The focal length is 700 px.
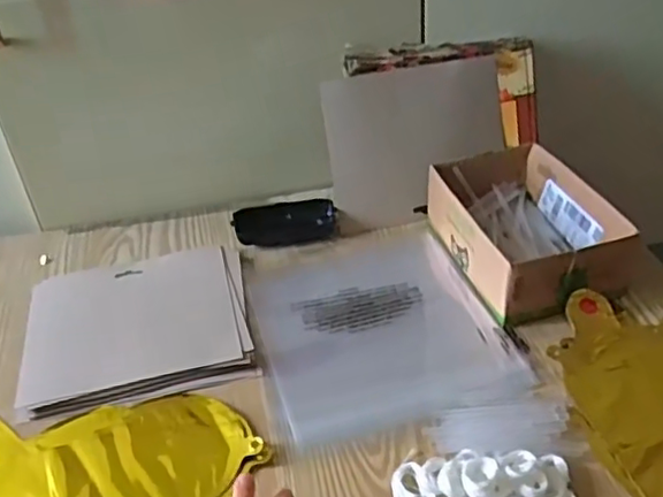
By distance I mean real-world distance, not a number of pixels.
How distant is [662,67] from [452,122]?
1.212 feet

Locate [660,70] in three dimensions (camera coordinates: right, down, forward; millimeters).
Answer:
(438, -238, 944)

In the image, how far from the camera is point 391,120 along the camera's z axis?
747 millimetres

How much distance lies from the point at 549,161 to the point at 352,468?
15.41 inches

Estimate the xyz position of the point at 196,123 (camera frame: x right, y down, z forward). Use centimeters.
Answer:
(-15.7, -14.5, 80.2)

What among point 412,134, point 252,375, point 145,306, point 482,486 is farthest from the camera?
point 412,134

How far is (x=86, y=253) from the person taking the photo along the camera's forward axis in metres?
0.772

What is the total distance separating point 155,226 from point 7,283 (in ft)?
0.566

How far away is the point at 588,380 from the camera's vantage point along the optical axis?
0.568 meters

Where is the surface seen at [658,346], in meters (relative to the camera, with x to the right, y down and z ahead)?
(0.273, 0.082, 0.590)

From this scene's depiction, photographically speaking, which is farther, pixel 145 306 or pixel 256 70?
pixel 256 70

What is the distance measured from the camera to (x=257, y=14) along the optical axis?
0.788 metres

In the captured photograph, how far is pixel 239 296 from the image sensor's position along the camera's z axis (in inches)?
26.72

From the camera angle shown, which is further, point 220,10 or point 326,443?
point 220,10

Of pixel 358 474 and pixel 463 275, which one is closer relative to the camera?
pixel 358 474

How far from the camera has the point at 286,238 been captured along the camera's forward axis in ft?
2.499

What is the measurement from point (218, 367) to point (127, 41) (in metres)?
0.370

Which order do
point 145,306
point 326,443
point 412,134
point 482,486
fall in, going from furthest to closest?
point 412,134
point 145,306
point 326,443
point 482,486

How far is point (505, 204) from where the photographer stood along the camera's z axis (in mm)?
740

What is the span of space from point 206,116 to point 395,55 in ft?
0.742

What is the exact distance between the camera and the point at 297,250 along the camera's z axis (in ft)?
2.478

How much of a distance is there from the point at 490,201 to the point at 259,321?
27.8 centimetres

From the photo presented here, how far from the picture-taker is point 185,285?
69.8 centimetres
